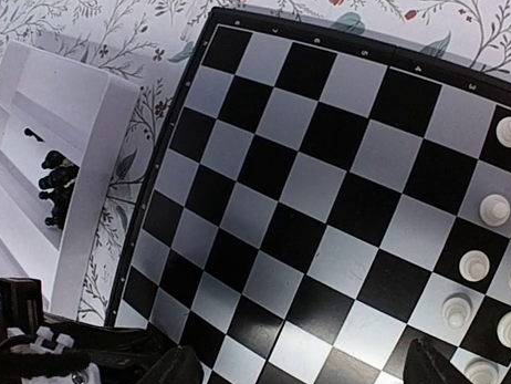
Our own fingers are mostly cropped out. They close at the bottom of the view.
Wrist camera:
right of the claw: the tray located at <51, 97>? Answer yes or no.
no
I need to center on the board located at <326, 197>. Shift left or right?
Hmm, right.
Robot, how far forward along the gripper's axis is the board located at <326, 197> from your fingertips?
Around 12.1 cm forward.
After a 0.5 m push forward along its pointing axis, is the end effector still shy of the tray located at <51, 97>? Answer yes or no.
no
